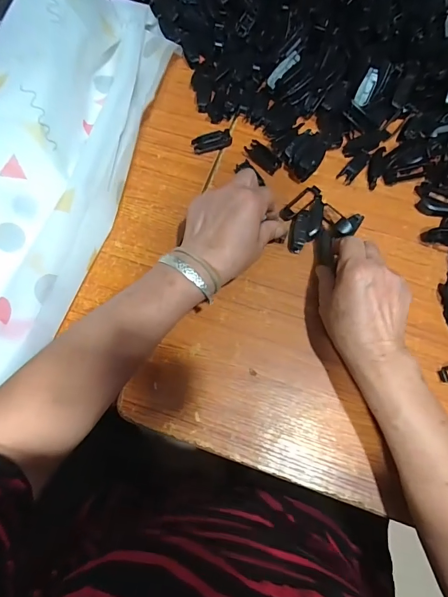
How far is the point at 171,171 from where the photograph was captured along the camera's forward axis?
0.459 m

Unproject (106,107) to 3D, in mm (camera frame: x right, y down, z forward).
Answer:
(-137, -224, 436)

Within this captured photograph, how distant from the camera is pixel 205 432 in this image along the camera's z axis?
1.208ft

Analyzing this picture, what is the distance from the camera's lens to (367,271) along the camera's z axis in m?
0.330

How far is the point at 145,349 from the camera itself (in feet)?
1.031

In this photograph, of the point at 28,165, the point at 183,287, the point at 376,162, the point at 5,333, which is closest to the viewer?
the point at 183,287

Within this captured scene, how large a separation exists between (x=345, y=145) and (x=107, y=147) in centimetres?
28.7

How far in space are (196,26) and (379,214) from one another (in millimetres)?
344

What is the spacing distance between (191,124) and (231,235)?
225 millimetres

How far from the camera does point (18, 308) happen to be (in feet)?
1.189

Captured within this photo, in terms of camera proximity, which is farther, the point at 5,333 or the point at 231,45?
the point at 231,45

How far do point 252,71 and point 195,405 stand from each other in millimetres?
403

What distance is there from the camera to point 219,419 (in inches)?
14.62

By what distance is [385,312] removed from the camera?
32.5 centimetres

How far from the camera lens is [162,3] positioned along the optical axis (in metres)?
0.495

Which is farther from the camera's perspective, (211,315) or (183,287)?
(211,315)

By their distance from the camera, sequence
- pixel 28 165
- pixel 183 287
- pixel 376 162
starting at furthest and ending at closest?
pixel 376 162, pixel 28 165, pixel 183 287

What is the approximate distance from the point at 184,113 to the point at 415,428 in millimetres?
442

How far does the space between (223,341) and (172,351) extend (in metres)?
0.055

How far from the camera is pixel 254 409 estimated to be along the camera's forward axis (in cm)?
37.5

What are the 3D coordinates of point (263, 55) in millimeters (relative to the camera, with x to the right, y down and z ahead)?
(48, -293, 447)

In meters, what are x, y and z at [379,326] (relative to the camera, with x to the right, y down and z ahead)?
(0.135, 0.024, 0.322)
